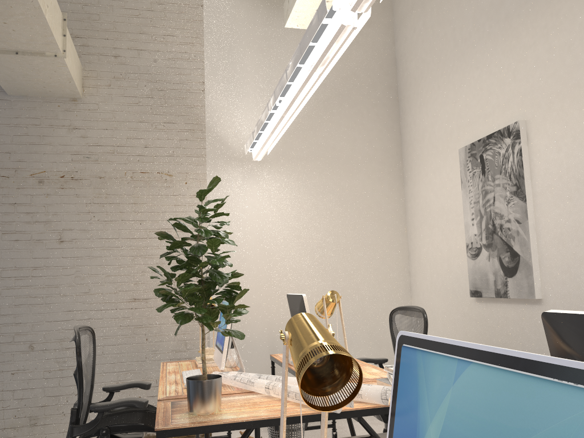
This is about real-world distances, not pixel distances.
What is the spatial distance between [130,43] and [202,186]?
4.84 feet

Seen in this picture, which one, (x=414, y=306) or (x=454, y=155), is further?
(x=454, y=155)

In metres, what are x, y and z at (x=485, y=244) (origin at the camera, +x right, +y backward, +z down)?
(1.43, -3.74, 0.13)

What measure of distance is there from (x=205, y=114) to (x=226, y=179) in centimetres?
65

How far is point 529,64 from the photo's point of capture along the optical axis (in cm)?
334

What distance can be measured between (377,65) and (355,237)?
1.81 m

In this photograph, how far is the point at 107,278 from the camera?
14.3ft

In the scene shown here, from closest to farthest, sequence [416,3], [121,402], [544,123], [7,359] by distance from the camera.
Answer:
1. [121,402]
2. [544,123]
3. [7,359]
4. [416,3]

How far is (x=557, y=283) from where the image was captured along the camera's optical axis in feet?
10.2

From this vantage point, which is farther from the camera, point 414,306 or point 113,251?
point 113,251

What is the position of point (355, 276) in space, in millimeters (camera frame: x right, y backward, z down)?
(608, -4880, 483)

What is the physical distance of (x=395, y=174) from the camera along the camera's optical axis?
201 inches

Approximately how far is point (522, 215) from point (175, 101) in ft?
10.2

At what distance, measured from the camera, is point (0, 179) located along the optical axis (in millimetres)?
4239

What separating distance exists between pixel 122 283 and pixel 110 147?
1.20 m

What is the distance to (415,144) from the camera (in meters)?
4.88

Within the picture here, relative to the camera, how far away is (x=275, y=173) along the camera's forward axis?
4.82m

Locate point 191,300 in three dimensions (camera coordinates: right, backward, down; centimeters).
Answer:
(-44, -222, 32)

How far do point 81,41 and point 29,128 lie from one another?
907mm

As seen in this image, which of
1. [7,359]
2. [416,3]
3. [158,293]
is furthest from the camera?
[416,3]

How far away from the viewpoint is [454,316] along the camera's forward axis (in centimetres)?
425

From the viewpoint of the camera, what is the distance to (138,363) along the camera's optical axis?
170 inches

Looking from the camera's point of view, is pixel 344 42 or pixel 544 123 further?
pixel 544 123
